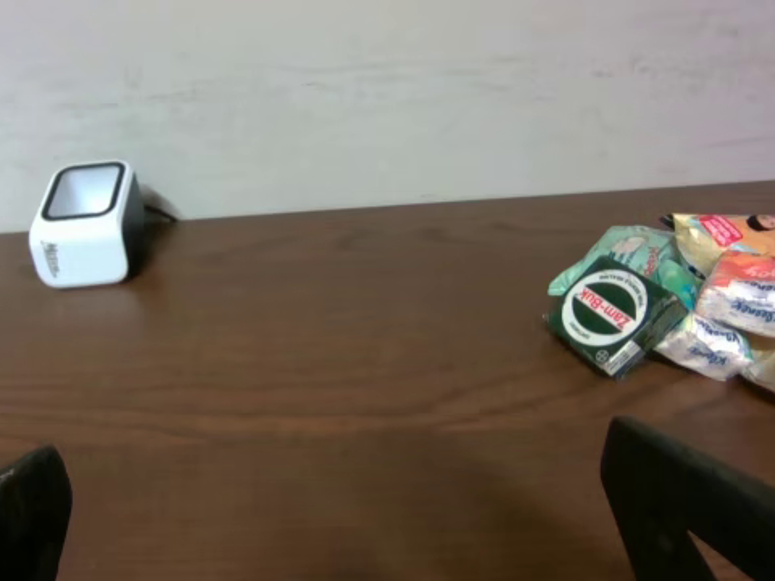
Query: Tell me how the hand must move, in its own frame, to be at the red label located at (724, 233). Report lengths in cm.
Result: 28.4 to the right, then 4.6 down, then 28.1 forward
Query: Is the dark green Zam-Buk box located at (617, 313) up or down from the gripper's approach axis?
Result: down
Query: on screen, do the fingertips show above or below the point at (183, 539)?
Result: above
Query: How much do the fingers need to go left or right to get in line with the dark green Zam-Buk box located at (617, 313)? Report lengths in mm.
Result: 190 to the right
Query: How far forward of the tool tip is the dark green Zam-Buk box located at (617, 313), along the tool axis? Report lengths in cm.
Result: 22.9
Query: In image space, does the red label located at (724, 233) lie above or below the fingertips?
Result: above
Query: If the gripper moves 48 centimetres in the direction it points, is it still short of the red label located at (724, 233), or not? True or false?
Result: false
